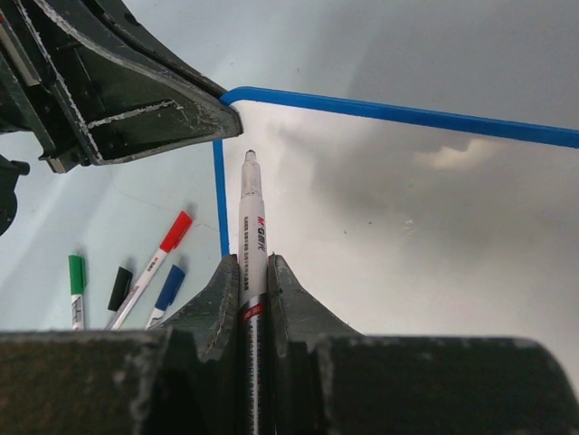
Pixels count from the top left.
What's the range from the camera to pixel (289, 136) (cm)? About 19.3 cm from the camera.
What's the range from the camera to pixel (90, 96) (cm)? About 19.4 cm from the camera.
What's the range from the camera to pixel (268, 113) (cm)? About 19.0 cm from the camera.
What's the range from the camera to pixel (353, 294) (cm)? About 23.5 cm from the camera.
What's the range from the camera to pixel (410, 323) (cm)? About 23.2 cm from the camera.
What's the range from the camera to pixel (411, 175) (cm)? About 18.4 cm from the camera.
